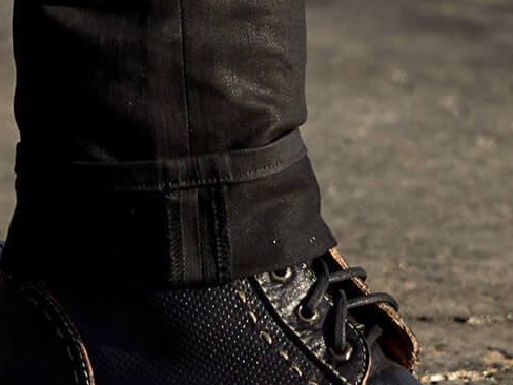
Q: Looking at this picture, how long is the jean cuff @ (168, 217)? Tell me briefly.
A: Physically, the jean cuff @ (168, 217) is about 0.4 feet in length.
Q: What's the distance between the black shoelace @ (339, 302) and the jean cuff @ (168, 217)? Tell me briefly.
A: The jean cuff @ (168, 217) lies at a distance from the black shoelace @ (339, 302) of about 0.3 feet.
